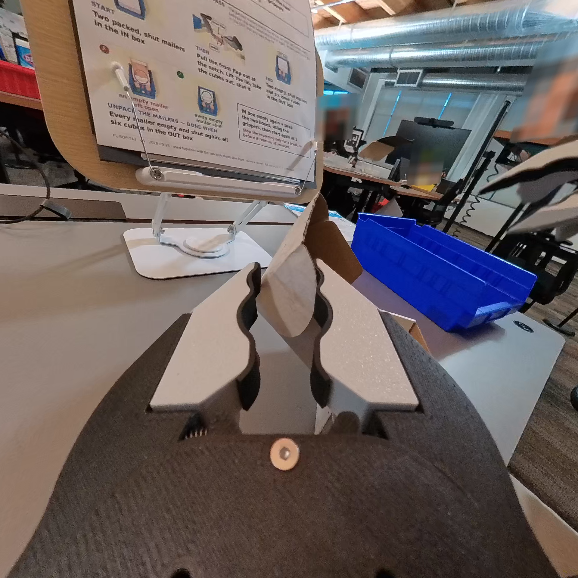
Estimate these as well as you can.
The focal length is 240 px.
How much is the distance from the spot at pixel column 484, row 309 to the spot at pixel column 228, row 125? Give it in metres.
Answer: 0.460 m.
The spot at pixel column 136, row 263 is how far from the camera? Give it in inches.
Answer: 13.5 in.
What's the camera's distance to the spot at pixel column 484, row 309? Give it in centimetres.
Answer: 39.0 cm.
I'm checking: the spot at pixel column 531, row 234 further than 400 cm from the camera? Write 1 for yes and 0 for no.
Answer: 0
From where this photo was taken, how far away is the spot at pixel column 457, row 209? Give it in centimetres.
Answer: 115.6 cm.
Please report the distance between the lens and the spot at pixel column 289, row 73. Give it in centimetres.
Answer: 33.4 cm.
